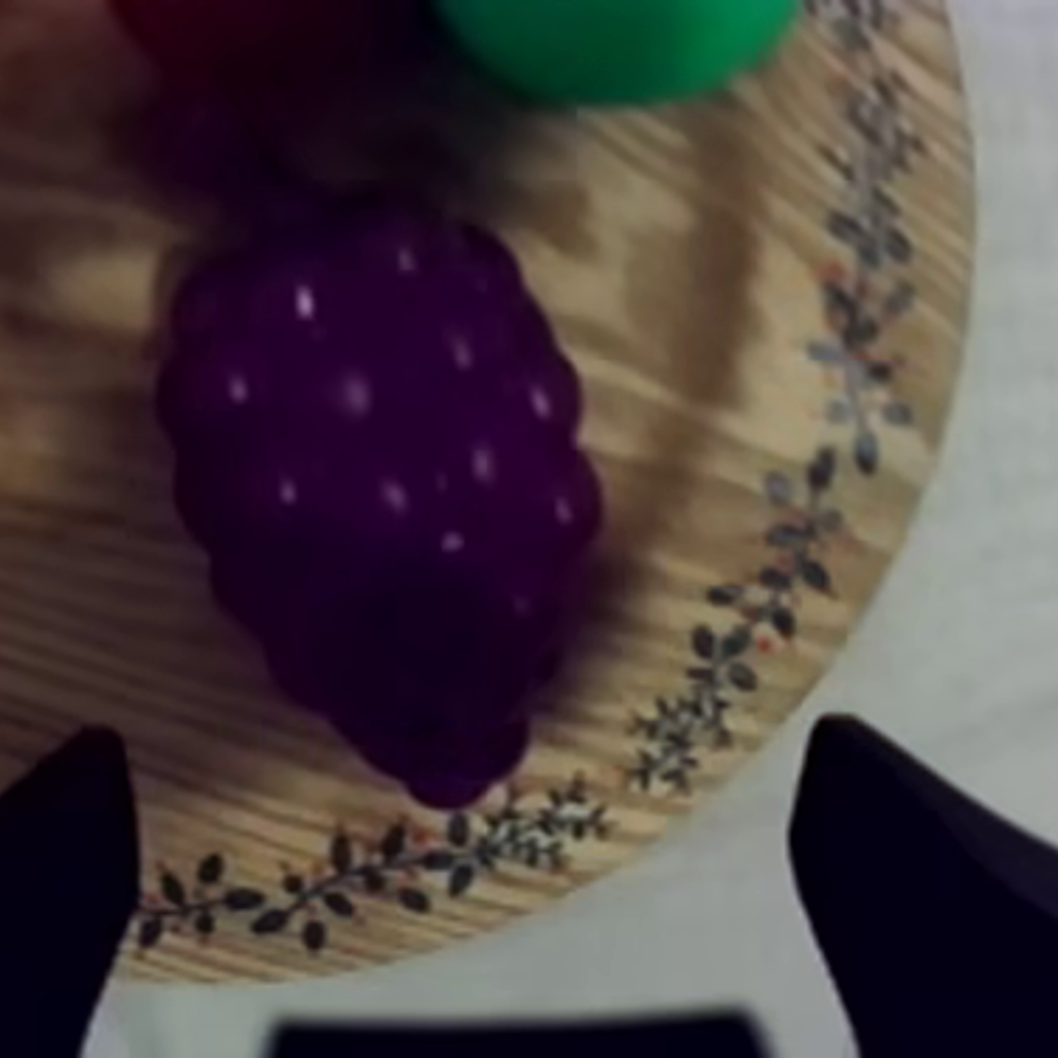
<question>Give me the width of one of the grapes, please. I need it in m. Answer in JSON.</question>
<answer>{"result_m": 0.063}</answer>
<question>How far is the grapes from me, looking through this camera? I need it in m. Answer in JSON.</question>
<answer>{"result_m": 0.162}</answer>
